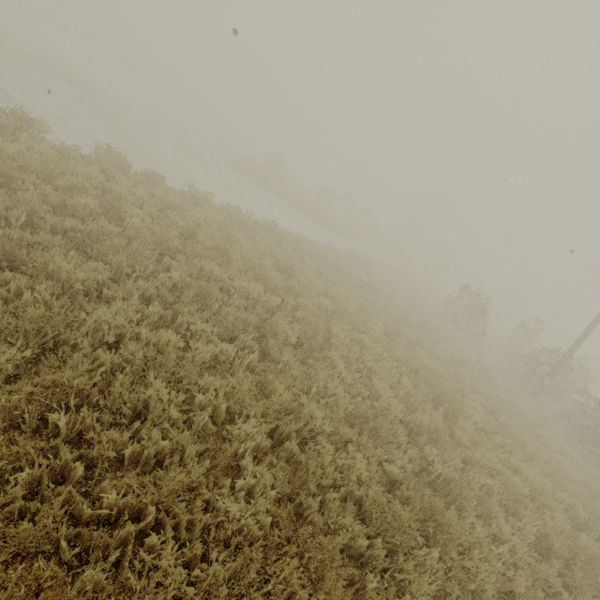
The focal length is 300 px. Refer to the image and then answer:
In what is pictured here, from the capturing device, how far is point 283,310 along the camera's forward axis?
7742 mm

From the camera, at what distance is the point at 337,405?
5266 mm

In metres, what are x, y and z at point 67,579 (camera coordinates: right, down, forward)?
(-1.82, 2.20, 2.36)

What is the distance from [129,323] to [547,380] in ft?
58.1

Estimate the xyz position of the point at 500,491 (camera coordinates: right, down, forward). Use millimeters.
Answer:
(4149, 3974, 6219)

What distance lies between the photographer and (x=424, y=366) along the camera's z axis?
980 centimetres

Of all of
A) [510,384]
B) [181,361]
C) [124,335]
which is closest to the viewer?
[124,335]

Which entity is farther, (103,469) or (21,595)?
(103,469)

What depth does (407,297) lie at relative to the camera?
1689cm

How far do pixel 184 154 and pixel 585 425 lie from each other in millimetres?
24101

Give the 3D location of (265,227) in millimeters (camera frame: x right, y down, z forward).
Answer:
(-1395, -2963, 12234)

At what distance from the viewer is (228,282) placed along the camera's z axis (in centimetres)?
724

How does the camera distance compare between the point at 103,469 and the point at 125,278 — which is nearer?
the point at 103,469

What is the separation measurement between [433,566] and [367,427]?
1.99 metres

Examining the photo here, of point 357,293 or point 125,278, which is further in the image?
point 357,293

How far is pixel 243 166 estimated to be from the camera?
90.8ft

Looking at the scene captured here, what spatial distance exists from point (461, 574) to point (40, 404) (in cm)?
555

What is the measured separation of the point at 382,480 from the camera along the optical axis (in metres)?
4.54

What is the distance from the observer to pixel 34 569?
90.7 inches

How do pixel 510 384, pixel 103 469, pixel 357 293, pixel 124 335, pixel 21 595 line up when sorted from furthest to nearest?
1. pixel 510 384
2. pixel 357 293
3. pixel 124 335
4. pixel 103 469
5. pixel 21 595
